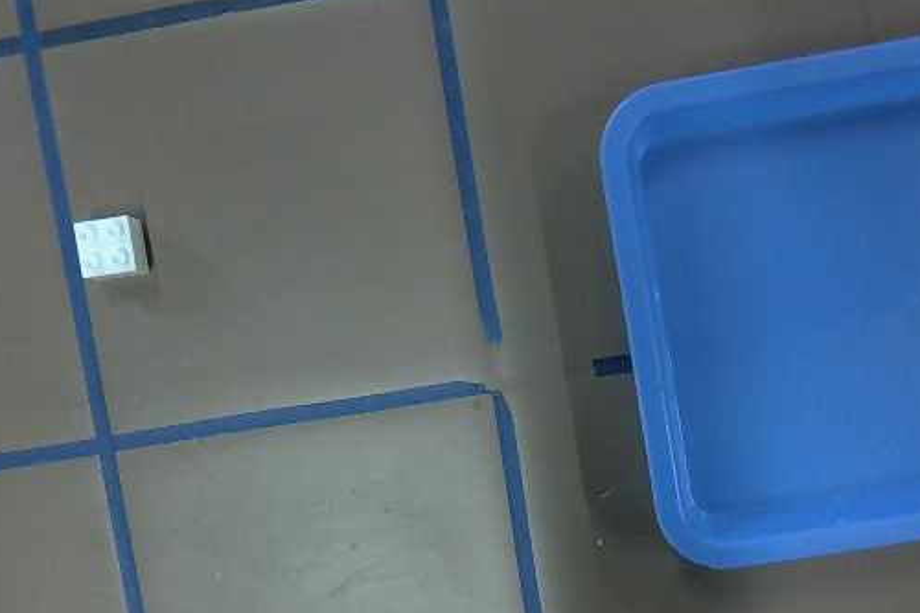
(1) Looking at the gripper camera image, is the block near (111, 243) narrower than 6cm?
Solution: yes
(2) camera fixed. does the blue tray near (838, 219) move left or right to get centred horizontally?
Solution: left
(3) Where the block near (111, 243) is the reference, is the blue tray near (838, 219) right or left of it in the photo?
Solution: right
